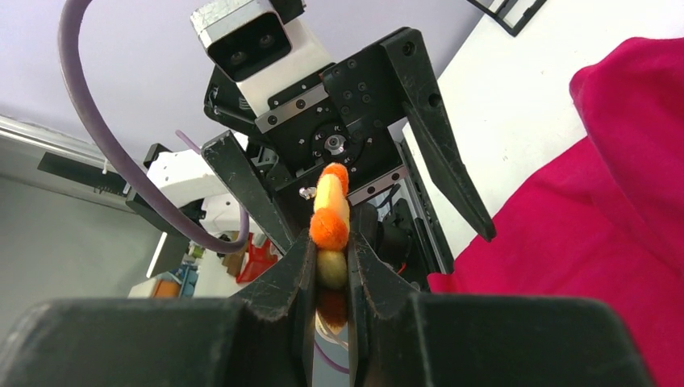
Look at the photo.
[request] Which direction and how far sideways to align the fingertips with the red cloth @ x=587, y=242? Roughly is fine.
[reply] Right by 9in.
[request] How far does the TCP still need to travel forward to reach the level of the red cloth @ x=587, y=242? Roughly is fine.
[reply] 4in.
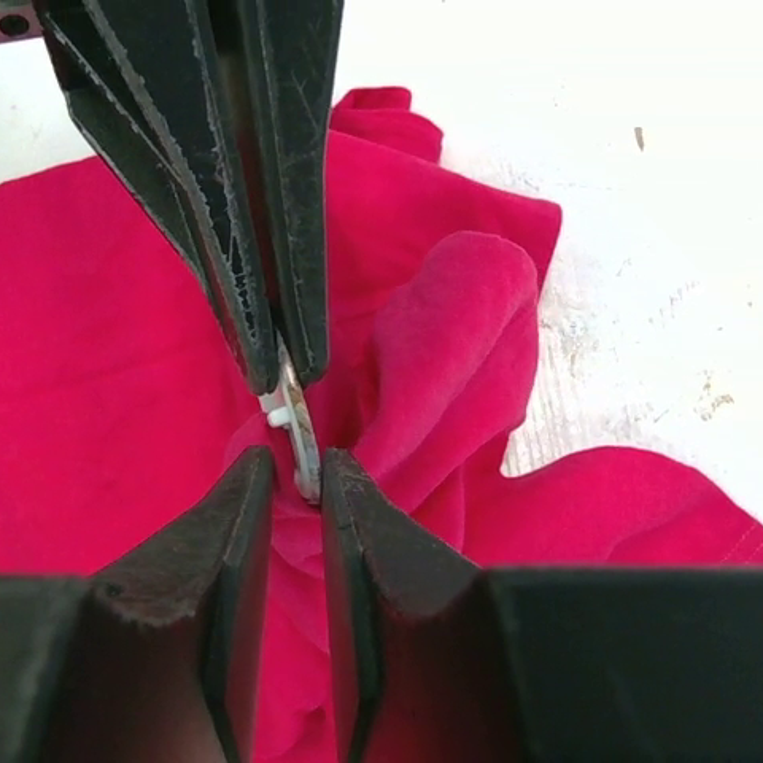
[request] Which direction and how far sideways to align the fingertips with the red cloth @ x=67, y=417? Roughly is fine.
[reply] Left by 5in.
[request] How far does the TCP still need to travel forward to reach the level of the red cloth @ x=67, y=417? Roughly is fine.
[reply] 5in.
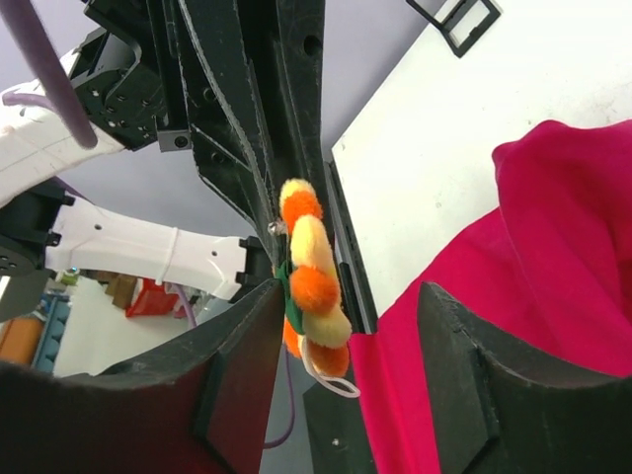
[request] Which direction and how far sideways to align the fingertips with the red cloth @ x=627, y=246? Roughly is fine.
[reply] Right by 7in.
[request] How far does the TCP still need to travel forward to reach the level of the red cloth @ x=627, y=246? Roughly is fine.
[reply] 3in.
